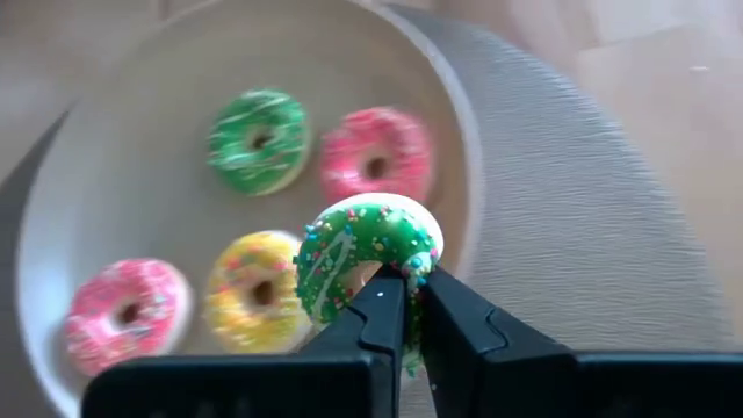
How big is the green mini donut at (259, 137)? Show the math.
Real size ≈ 5.0 cm
Opposite edges: (260, 89), (260, 194)
Apparent size = 194 - 89 = 105 px
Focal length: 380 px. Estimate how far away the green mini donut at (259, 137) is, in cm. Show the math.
Distance = focal length × real size / apparent size = 380 × 5.0 / 105 = 18.1 cm
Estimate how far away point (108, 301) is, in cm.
15.7
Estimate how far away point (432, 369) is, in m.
0.086
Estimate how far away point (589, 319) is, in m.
0.137
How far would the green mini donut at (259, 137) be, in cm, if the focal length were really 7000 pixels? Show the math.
Distance = focal length × real size / apparent size = 7000 × 5.0 / 105 = 333.3 cm
